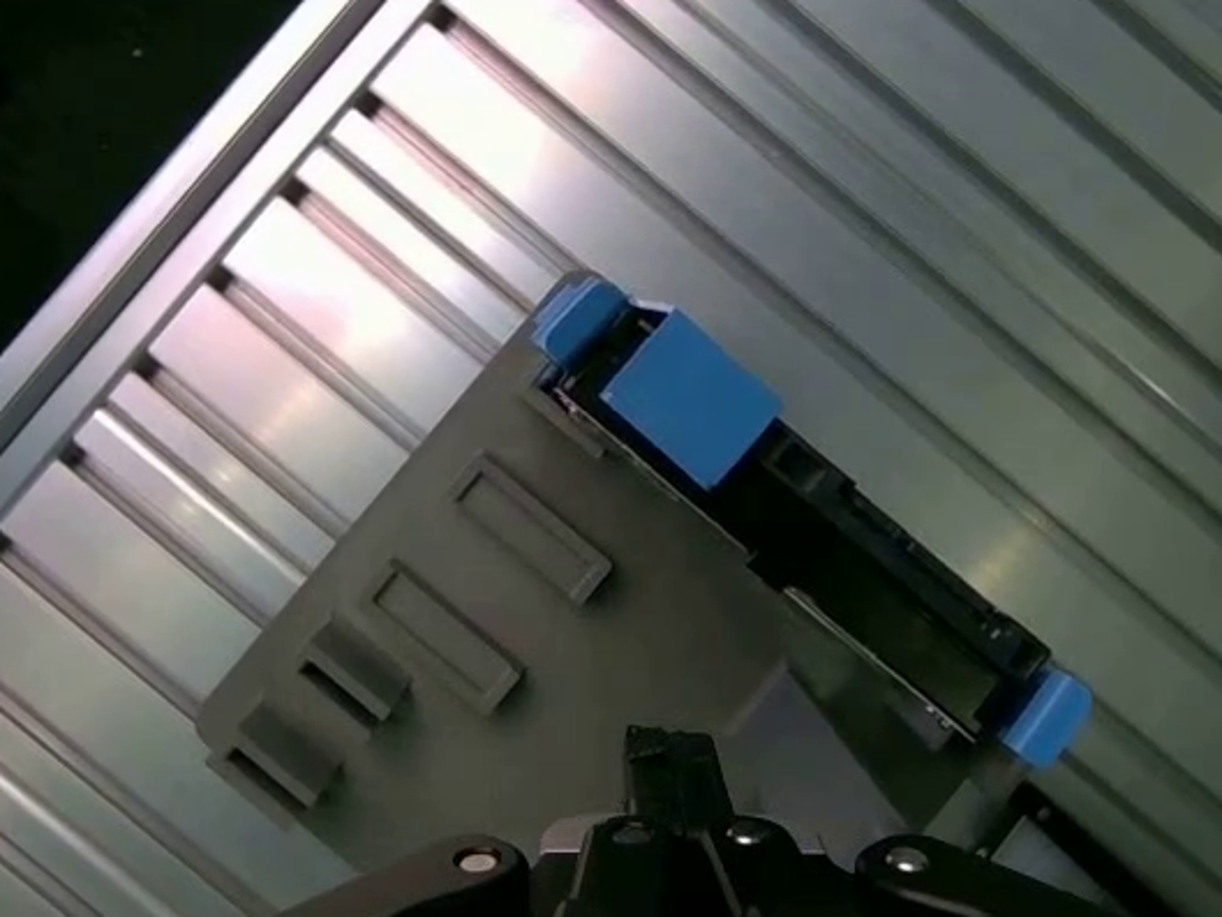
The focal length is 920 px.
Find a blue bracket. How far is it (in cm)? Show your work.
Location: (1056, 714)
Edges: (1022, 759), (1077, 679)
Size in the image = sqrt((1077 - 1022)^2 + (759 - 679)^2) = 97 px
Real size: about 1.7 cm
Depth = focal length * real size / size in the image = 920 * 1.7 / 97 = 16.1 cm
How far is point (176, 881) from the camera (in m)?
0.311
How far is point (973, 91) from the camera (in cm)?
32.2
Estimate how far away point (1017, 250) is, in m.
0.322
